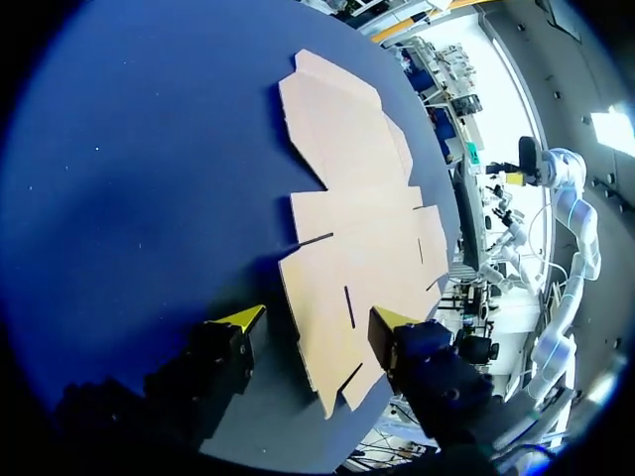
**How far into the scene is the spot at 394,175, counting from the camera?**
About 0.276 meters.

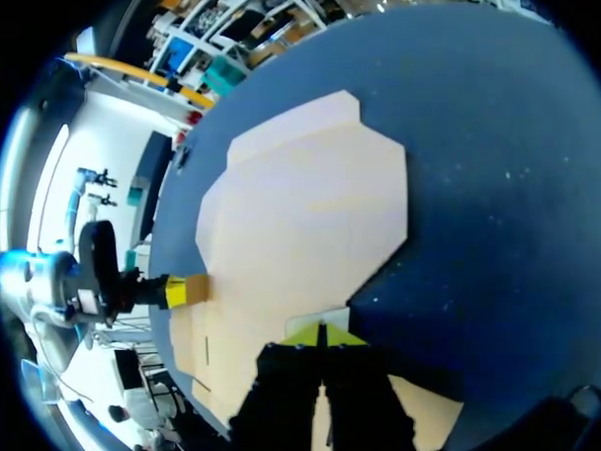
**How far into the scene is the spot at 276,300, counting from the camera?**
About 0.158 meters.

